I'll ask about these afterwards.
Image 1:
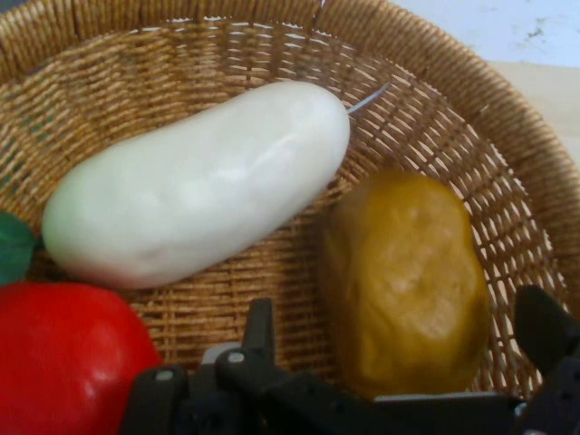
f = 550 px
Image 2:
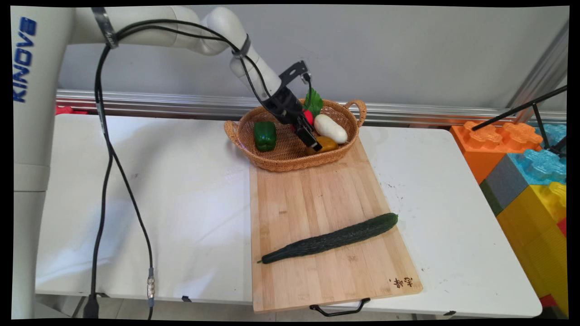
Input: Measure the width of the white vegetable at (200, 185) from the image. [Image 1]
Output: 0.056 m
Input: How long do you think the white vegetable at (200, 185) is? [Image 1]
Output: 0.125 m
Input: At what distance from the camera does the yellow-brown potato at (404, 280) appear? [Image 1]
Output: 0.193 m
